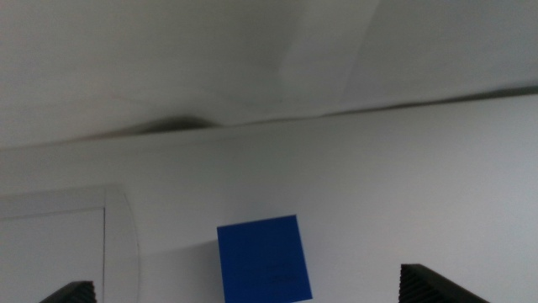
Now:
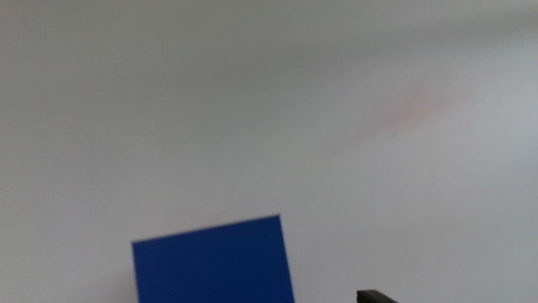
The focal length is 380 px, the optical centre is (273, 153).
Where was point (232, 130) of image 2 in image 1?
out of view
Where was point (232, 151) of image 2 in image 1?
out of view
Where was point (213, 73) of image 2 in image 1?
out of view
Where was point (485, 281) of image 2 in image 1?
out of view
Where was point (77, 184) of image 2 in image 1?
out of view
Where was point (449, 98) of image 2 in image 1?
out of view
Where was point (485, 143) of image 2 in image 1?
out of view
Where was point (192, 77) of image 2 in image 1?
out of view
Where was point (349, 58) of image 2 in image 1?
out of view
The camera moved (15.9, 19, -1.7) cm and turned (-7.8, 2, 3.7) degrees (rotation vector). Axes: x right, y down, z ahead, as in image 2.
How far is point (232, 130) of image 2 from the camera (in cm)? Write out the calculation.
Same point in image 1: out of view, so can't triangulate
Depth by eye ≈ 26.5 cm
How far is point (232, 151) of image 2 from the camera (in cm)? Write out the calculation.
Same point in image 1: out of view, so can't triangulate
Depth by eye ≈ 26.4 cm
